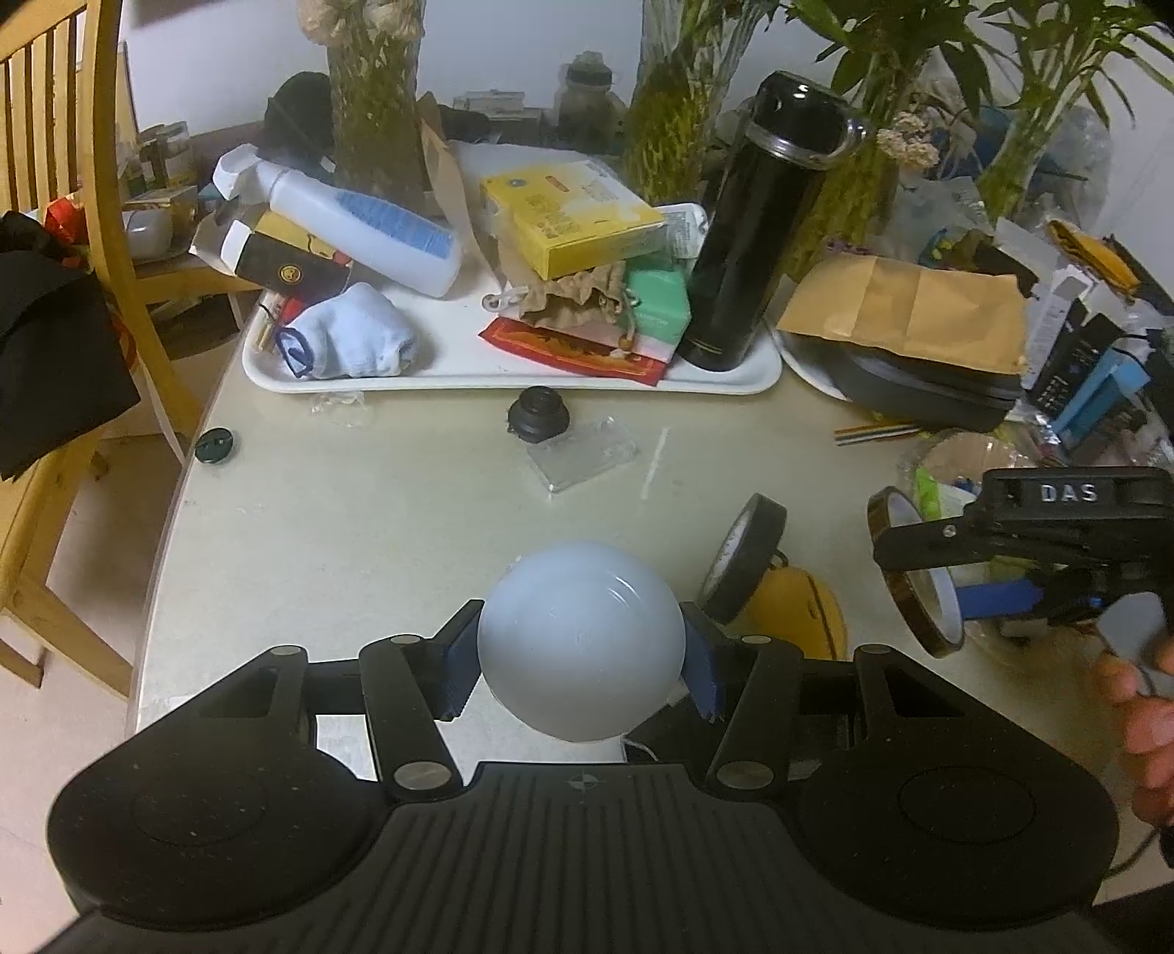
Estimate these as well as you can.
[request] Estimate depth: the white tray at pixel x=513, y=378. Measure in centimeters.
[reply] 36.9 cm
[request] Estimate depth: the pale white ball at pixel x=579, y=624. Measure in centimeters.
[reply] 12.4 cm
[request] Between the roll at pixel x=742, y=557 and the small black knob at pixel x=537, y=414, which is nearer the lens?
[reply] the roll
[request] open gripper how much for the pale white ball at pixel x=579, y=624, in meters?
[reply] 0.051 m
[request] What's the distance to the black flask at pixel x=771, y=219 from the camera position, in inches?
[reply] 12.6 in
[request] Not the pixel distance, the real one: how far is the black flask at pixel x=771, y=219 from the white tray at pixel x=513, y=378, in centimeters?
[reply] 21.0 cm
